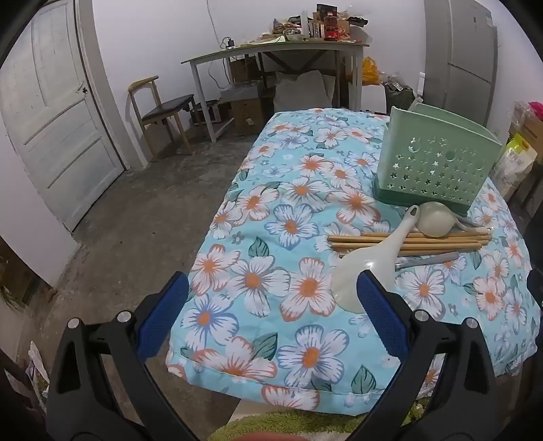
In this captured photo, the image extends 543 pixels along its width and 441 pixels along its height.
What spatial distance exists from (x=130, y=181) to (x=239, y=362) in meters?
1.728

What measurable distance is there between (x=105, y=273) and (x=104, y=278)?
31 millimetres

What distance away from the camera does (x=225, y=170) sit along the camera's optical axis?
1286mm

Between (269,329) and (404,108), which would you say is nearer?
(269,329)

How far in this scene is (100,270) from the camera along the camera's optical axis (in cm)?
80.8

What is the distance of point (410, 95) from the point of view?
155.6 centimetres

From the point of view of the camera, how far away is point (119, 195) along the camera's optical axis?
1.277 metres

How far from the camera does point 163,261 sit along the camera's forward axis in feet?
2.782

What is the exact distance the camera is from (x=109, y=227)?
1.045m

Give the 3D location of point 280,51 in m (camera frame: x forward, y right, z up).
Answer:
(1.616, 0.080, 1.660)

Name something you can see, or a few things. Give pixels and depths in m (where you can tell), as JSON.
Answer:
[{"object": "green holder", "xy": [437, 163], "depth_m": 0.207}, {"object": "white spoon", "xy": [359, 267]}, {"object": "grey utensil", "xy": [429, 259], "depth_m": 0.199}, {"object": "bench", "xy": [257, 210], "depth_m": 0.275}]

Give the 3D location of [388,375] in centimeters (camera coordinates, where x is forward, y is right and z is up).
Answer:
(12.6, 10.7, -14.6)

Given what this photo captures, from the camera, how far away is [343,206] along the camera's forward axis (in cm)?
26.2

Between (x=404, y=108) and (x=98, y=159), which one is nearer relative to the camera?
(x=98, y=159)

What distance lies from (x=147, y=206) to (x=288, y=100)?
4.236ft

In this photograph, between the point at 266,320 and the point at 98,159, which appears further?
the point at 98,159

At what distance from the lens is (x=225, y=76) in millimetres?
1718

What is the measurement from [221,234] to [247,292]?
0.315 feet
